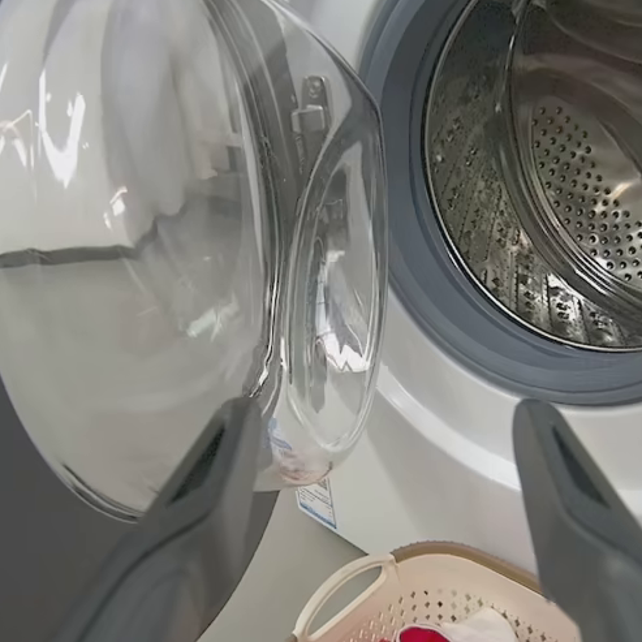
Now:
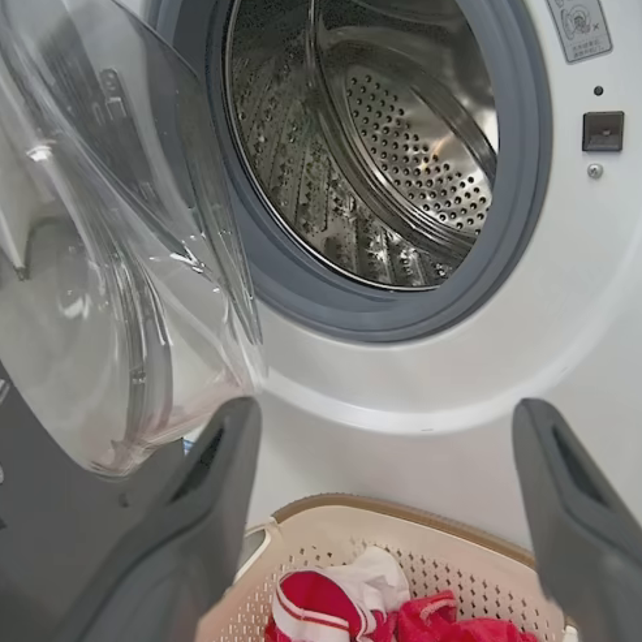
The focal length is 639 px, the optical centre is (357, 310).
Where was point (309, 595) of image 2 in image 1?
out of view
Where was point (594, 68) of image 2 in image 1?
out of view
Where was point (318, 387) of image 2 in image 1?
[462, 429]
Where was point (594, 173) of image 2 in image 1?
out of view
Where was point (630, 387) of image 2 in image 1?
out of view
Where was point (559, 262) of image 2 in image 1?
out of view
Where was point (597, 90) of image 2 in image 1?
out of view
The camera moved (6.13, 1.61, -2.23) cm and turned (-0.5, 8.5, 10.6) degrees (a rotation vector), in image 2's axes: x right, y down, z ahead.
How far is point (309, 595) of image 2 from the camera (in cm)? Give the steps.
Same point in image 1: out of view, so can't triangulate
Depth by eye ≈ 46.4 cm
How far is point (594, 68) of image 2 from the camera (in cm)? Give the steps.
Same point in image 1: out of view, so can't triangulate
Depth by eye ≈ 34.3 cm
